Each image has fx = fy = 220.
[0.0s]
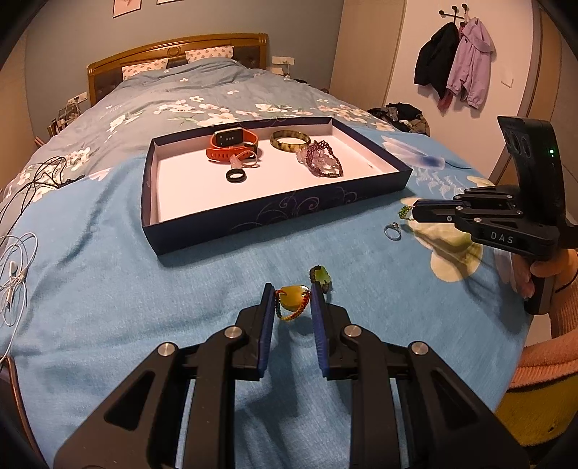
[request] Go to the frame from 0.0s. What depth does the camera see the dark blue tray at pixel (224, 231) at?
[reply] About 175 mm.
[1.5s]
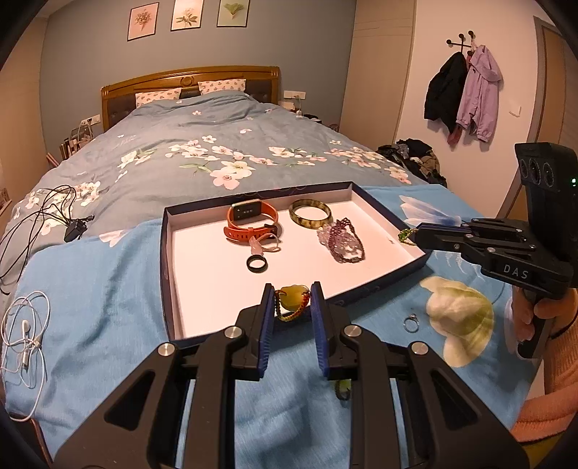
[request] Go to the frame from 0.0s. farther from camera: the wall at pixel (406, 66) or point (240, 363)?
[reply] The wall at pixel (406, 66).
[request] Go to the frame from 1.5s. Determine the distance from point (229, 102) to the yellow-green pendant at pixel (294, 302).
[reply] About 1860 mm.
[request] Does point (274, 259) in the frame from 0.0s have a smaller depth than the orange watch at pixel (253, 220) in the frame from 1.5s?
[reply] Yes.
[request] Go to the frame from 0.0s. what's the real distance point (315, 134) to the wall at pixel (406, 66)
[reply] About 1852 mm.
